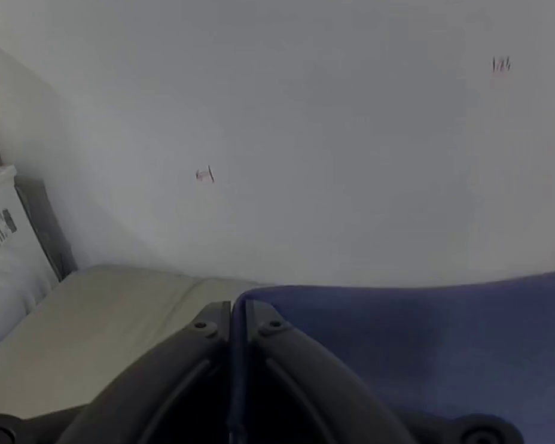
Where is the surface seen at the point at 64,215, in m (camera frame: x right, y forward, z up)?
(-0.767, 1.078, -0.002)

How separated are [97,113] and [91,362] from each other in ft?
2.068

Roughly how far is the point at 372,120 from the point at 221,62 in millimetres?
331

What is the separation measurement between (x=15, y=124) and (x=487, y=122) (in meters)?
1.389

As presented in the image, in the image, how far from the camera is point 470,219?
2.229ft

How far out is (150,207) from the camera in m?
0.917

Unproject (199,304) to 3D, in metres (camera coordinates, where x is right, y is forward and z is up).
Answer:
(-0.169, 0.740, -0.190)

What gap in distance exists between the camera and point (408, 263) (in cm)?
77.7

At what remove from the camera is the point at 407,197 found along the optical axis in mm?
694

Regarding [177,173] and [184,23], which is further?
[177,173]

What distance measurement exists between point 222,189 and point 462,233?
1.866ft

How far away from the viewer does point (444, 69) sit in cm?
53.9

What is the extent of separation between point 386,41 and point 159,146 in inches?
22.83

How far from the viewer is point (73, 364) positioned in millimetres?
588

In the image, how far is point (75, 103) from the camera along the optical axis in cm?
80.0

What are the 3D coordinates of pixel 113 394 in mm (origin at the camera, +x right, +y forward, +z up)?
(-33, 63, -39)

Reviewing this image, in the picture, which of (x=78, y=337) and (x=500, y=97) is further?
(x=78, y=337)

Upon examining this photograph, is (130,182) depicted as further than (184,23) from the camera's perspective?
Yes

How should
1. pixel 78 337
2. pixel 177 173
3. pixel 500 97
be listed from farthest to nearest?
1. pixel 177 173
2. pixel 78 337
3. pixel 500 97

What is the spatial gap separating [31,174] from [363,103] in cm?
115.2

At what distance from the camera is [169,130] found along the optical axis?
0.762 metres

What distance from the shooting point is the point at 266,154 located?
72.9cm

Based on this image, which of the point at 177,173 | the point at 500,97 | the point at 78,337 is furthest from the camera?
the point at 177,173
